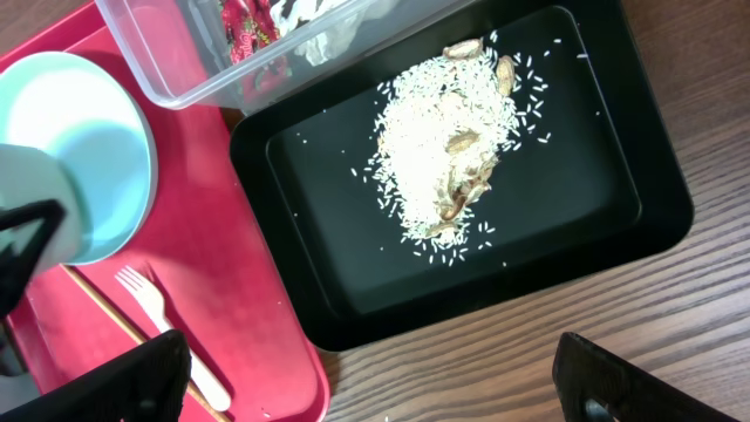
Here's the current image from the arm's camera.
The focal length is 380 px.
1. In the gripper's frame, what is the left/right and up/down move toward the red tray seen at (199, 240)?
15.3 centimetres to the left and 9.3 centimetres down
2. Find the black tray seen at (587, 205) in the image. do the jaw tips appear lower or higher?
Lower
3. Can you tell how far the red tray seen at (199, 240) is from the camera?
33.5 centimetres
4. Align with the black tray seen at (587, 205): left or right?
Right
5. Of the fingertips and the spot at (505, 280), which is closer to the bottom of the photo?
The fingertips
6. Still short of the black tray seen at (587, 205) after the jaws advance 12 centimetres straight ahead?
Yes
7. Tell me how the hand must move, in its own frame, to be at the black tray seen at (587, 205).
15.4 centimetres to the right, 3.9 centimetres down and 17.8 centimetres forward
